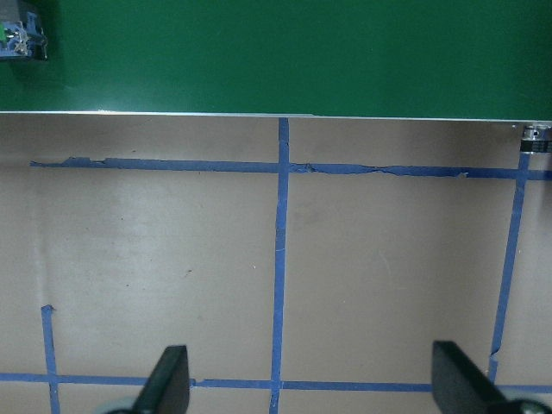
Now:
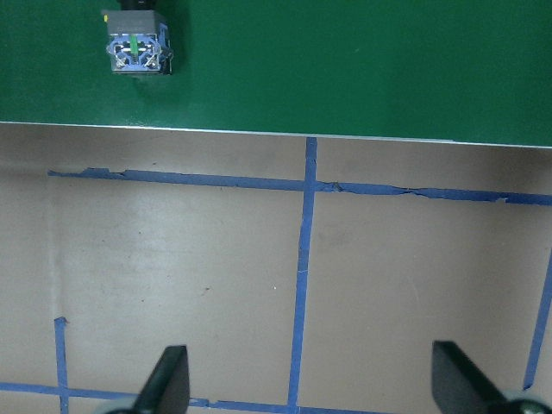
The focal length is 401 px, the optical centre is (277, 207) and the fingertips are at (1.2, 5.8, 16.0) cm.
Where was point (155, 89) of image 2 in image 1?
[130, 73]
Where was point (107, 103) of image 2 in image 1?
[85, 90]
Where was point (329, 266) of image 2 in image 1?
[305, 244]
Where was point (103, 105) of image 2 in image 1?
[81, 92]
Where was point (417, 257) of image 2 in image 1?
[387, 232]
